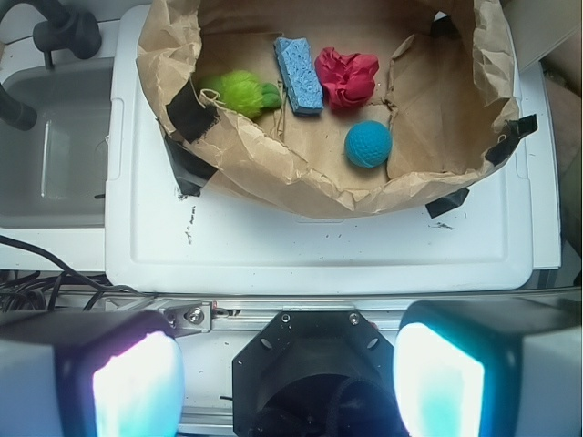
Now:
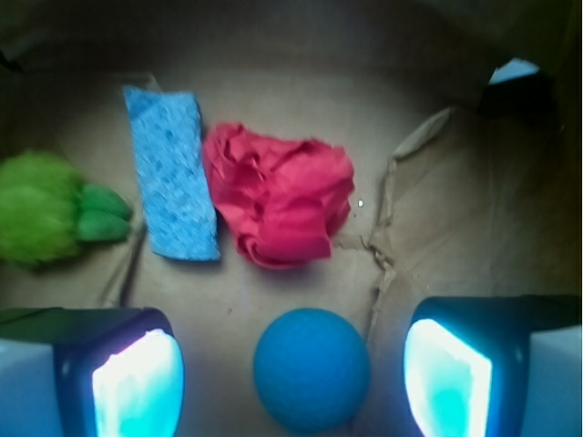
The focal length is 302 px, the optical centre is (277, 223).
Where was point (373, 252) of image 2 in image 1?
[387, 104]
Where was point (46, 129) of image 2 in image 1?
[222, 63]
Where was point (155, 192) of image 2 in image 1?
[296, 81]
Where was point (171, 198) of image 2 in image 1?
[303, 82]
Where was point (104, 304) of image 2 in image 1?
[278, 133]
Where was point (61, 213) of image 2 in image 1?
[260, 92]
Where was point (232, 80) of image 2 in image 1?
[312, 31]
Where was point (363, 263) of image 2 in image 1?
[383, 110]
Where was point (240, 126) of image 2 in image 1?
[333, 47]
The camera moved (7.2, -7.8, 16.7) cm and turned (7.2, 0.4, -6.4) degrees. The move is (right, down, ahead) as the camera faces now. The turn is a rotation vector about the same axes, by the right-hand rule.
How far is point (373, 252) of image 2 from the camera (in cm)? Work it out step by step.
In image 1: (387, 104)
Lens distortion: small
Without the rotation = (387, 104) rotated by (-7.2, -0.4, 6.4) degrees = (391, 158)
Disparity in y = 158 − 252 = -94 px
Pixels from centre = 158 − 223 = -65 px
Depth = (focal length × move down − pixels from centre × move ahead) / disparity = (302 × (-7.8) − (-65) × 16.7) / (-94) = (-2355.6 − (-1085.5)) / (-94) = -1270.1 / (-94) = 13.5 cm
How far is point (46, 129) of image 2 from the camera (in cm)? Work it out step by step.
In image 1: (222, 63)
Lens distortion: too large to triangulate
Depth by eye ≈ 13.6 cm
